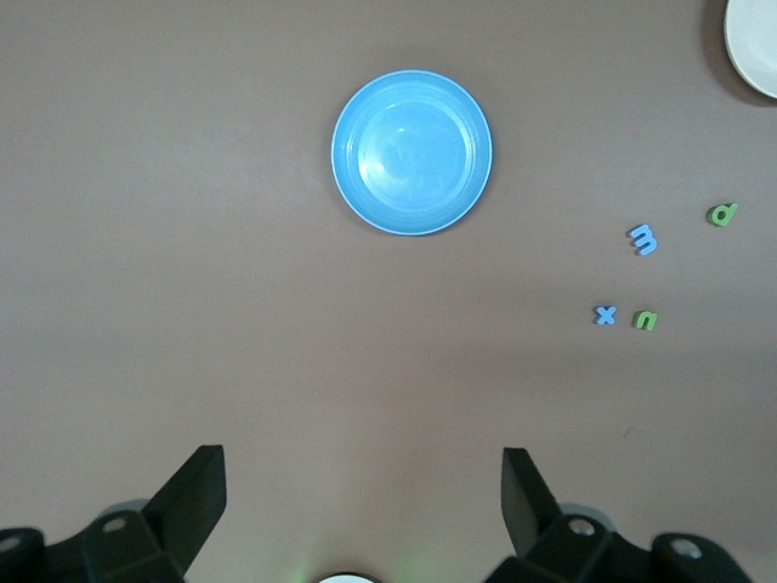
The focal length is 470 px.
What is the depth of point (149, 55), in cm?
59.3
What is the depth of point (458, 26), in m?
0.58
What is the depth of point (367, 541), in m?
0.69
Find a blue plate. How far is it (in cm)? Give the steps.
Location: (410, 140)
Edges: (411, 71), (411, 235)
Size in pixels = 235 - 71 = 164 px
True size ≈ 19.9 cm
Depth = focal length × true size / size in pixels = 470 × 19.9 / 164 = 57.0 cm
